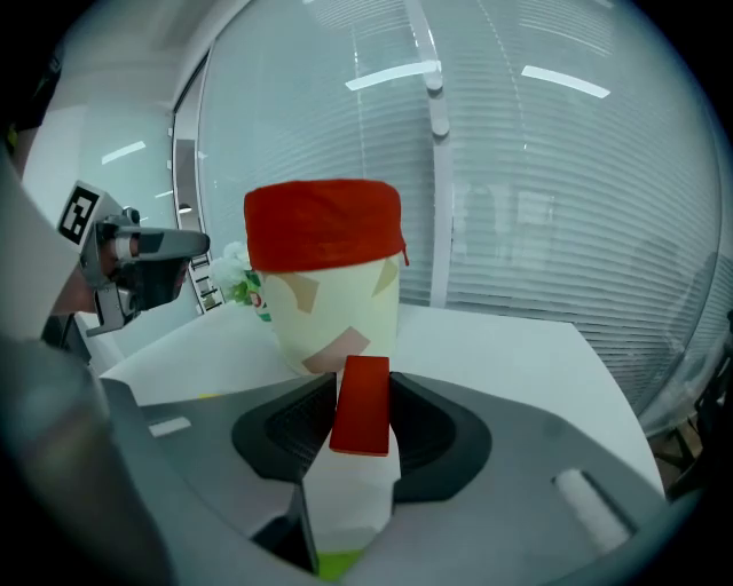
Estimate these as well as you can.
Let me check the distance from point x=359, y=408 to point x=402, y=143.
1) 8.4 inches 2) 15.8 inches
2
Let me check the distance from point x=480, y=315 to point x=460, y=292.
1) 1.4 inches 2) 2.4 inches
2
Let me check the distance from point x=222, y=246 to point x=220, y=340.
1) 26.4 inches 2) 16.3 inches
1
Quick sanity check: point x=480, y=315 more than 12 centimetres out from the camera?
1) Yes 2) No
1
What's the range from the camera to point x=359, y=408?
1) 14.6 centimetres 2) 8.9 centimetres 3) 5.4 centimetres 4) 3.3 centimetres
2
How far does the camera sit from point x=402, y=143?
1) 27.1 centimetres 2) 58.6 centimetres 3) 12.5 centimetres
1
